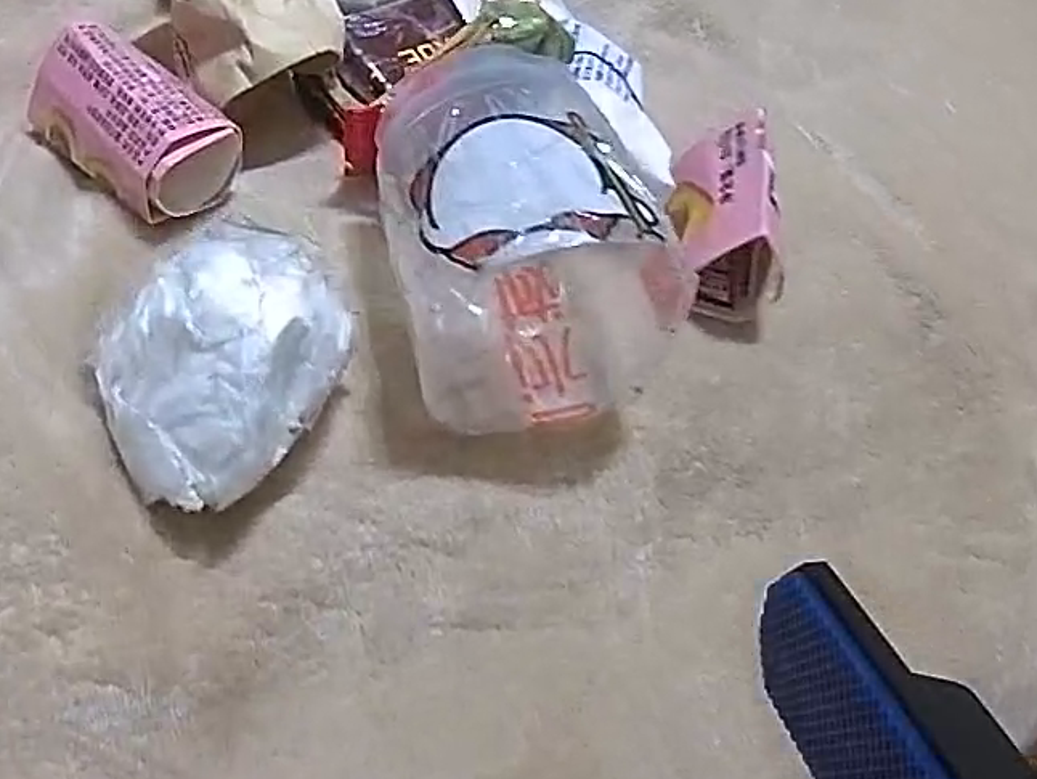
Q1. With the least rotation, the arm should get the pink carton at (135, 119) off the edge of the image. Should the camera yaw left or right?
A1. Right.

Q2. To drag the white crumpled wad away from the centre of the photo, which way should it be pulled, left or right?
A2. Left.

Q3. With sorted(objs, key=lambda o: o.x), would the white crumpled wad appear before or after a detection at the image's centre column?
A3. Before.

